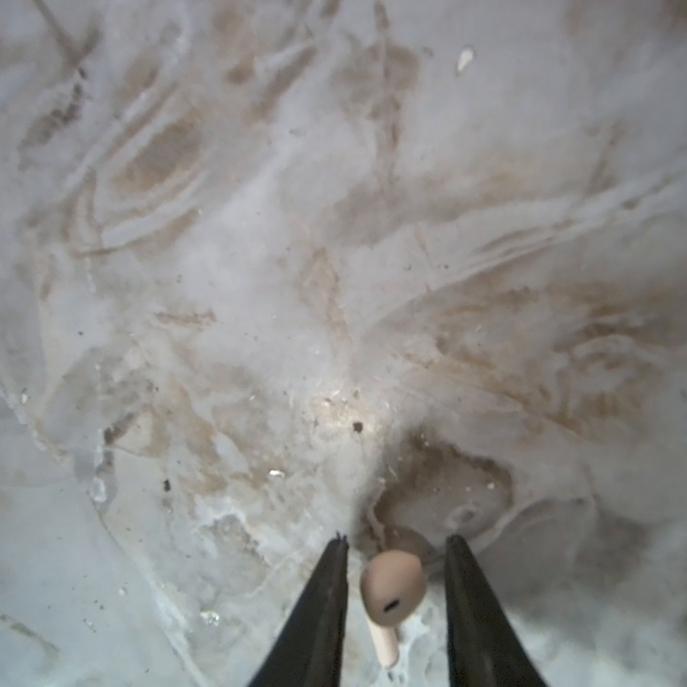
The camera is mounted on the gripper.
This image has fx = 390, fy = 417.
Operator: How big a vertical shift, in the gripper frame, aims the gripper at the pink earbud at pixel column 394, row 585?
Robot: Down by 0.004 metres
